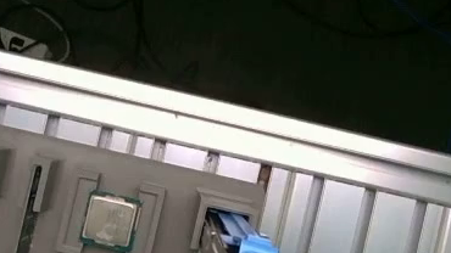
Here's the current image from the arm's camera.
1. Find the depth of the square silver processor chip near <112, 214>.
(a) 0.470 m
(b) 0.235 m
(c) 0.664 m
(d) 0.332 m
d
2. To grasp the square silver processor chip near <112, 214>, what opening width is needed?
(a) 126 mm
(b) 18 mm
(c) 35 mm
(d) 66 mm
c
